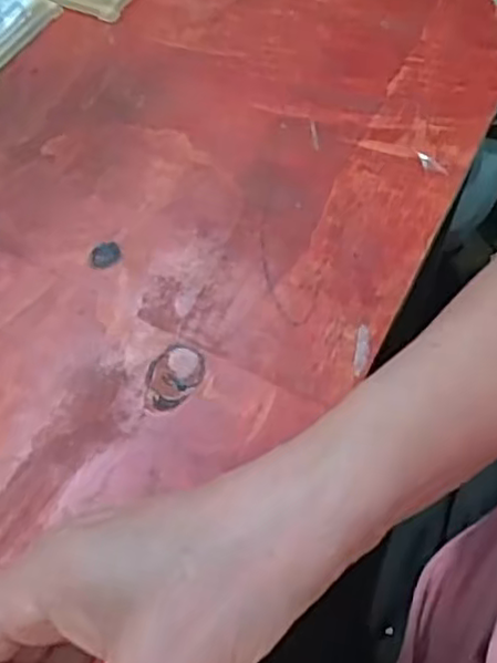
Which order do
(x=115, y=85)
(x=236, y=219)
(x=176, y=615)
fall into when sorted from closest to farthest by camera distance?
(x=176, y=615), (x=236, y=219), (x=115, y=85)

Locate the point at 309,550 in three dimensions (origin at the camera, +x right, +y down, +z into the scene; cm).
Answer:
(1.7, 6.0, 21.1)

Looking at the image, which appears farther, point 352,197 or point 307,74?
point 307,74

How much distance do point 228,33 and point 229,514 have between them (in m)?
0.34

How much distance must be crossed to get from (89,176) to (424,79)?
21.1 cm

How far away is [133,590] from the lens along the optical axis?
0.21m

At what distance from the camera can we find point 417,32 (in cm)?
46.1

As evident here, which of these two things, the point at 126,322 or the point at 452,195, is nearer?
the point at 126,322

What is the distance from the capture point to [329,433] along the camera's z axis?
0.768 ft

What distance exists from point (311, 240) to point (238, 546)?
205 mm

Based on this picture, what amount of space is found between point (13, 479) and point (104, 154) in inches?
7.22

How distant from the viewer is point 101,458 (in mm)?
324

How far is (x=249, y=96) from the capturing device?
1.419 feet

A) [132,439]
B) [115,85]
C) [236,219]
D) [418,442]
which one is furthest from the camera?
[115,85]

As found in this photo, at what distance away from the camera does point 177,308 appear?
36.1 cm

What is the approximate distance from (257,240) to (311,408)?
9.6 centimetres

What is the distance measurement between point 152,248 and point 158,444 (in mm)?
103

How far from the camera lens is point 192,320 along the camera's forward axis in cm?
35.8

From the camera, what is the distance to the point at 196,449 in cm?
32.6

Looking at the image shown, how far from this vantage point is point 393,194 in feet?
1.30

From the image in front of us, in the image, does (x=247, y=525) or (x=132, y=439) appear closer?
(x=247, y=525)

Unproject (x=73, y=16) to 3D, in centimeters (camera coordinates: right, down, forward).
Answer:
(-11.2, -20.1, 46.5)

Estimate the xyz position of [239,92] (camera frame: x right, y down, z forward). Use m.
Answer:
(-0.005, -0.143, 0.435)
